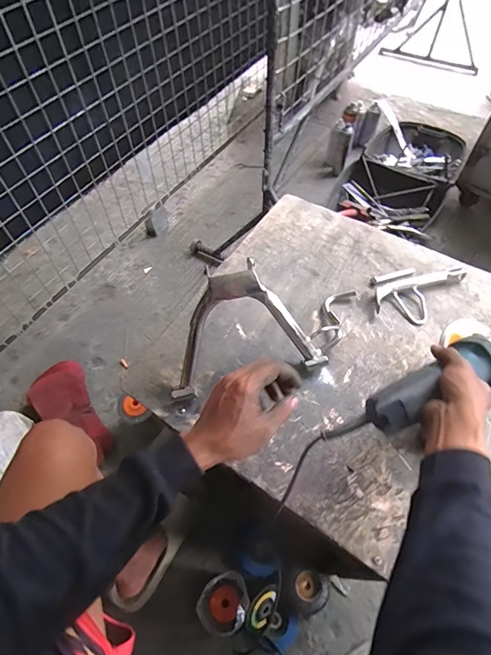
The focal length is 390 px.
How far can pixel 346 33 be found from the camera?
107.6cm

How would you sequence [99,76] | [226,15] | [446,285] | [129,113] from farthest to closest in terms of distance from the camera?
[226,15], [129,113], [99,76], [446,285]

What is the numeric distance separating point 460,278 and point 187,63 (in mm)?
1105

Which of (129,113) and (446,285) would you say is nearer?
(446,285)

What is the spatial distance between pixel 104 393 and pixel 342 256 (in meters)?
0.783

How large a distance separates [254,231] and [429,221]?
77.5 cm

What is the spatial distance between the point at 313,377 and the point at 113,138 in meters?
0.917

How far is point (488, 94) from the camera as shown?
2.173 m

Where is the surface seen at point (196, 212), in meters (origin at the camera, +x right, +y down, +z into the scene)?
(-0.200, -0.468, 1.570)

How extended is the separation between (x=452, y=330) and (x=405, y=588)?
1.328 ft

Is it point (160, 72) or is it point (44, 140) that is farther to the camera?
point (160, 72)

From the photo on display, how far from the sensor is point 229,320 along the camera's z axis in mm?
729

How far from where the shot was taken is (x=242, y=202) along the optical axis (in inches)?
62.42

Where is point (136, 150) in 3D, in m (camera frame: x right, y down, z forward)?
(-0.344, -0.561, 1.222)

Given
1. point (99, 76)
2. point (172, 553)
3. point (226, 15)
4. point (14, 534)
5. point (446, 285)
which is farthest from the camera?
point (226, 15)

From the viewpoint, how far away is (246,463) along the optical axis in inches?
23.07

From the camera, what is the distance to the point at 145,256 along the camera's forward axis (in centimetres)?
143.1

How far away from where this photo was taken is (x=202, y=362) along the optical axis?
694mm

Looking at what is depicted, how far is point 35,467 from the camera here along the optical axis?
0.466m

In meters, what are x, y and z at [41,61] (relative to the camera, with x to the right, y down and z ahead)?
(-0.454, -0.591, 0.860)

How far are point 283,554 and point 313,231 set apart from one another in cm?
73.3

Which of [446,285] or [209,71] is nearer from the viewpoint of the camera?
[446,285]

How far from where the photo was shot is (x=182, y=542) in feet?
2.986
